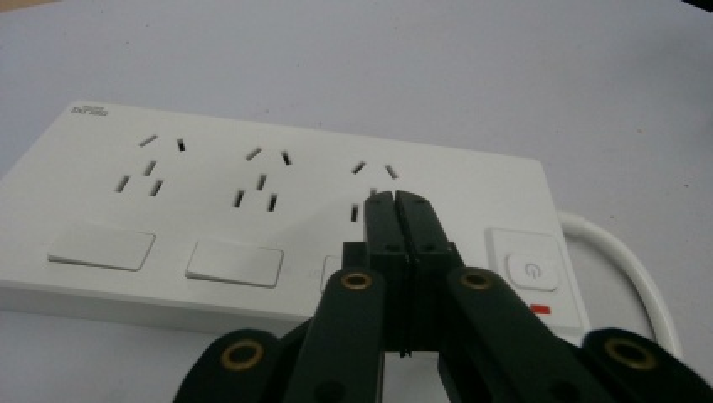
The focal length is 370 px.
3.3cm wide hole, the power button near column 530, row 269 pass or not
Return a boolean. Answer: True
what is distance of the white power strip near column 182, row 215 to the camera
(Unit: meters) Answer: Close to 0.13m.
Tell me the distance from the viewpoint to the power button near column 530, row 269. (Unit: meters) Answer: Approximately 0.13m.
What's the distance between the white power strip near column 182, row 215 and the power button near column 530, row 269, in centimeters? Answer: They're about 13cm apart.
